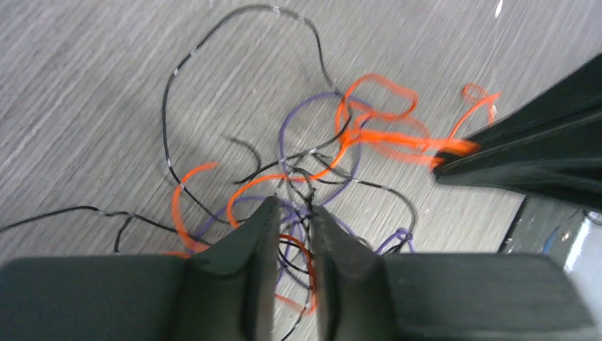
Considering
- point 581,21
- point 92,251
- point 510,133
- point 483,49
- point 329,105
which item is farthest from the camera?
point 581,21

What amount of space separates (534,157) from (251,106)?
132 millimetres

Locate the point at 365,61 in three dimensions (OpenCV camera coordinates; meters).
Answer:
(0.042, -0.072, 0.201)

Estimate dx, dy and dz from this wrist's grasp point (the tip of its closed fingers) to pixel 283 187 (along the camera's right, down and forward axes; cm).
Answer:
(-0.7, -0.8, 3.5)

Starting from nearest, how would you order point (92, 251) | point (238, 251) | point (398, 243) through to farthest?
1. point (238, 251)
2. point (92, 251)
3. point (398, 243)

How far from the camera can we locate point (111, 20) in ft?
0.451

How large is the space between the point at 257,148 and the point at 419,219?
14.3 centimetres

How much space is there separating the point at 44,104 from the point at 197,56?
6.9 cm

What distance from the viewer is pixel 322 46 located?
0.609 feet

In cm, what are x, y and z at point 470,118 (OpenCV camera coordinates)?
(14.0, -4.4, 25.2)

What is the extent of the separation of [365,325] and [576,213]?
1.358 feet

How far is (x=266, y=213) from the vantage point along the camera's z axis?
0.121m

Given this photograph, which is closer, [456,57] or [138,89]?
[138,89]

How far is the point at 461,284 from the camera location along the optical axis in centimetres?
3.3

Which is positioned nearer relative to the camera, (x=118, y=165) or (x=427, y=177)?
(x=118, y=165)

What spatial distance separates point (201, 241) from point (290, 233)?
5.3 cm

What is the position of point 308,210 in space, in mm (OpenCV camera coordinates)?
(5, 24, 191)

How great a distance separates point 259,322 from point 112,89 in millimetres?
122

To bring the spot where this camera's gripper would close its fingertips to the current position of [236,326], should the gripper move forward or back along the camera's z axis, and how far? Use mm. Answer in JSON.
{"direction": "back", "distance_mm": 87}

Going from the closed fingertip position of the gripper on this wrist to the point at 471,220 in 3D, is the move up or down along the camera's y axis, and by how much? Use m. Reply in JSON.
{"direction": "down", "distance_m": 0.025}

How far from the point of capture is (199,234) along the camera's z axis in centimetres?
16.5

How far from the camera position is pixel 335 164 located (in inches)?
7.82

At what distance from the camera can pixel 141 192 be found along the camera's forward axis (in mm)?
150

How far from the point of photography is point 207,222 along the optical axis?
166 mm

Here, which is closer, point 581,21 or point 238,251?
point 238,251

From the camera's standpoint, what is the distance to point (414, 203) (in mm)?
234

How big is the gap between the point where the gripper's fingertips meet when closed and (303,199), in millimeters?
42
